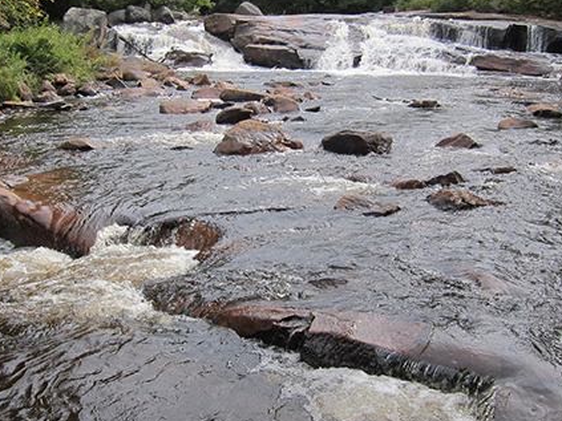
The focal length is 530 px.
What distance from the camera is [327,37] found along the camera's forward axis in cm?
2132

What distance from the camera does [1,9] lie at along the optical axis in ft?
45.6

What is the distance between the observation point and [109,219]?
5.10 metres

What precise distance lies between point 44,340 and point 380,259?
241cm

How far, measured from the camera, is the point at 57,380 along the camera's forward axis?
111 inches

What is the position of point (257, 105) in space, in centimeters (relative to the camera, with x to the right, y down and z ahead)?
(-48, -212, 1058)

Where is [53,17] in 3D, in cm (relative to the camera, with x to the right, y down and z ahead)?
(-1048, -889, 2399)

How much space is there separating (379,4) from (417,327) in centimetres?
4244

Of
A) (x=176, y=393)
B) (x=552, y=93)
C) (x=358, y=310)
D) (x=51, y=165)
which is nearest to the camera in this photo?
(x=176, y=393)

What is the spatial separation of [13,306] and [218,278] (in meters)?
1.41

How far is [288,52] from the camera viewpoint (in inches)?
783

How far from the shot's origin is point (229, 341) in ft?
10.5

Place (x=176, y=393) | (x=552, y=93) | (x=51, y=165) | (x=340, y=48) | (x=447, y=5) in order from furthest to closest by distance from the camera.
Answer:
(x=447, y=5) > (x=340, y=48) > (x=552, y=93) > (x=51, y=165) > (x=176, y=393)

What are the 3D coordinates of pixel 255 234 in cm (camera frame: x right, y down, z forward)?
(-23, 21, 472)

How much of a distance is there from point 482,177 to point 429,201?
1259 millimetres

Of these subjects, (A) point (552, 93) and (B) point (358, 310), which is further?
(A) point (552, 93)

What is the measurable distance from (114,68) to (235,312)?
14.6m

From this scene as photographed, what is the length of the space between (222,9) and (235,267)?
49.9 metres

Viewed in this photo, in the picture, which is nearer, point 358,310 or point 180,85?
point 358,310

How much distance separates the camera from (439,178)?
6.00m

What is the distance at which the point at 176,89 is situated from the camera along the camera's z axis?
14375 millimetres

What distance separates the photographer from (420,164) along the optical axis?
692cm

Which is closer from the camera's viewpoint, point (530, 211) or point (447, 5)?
point (530, 211)
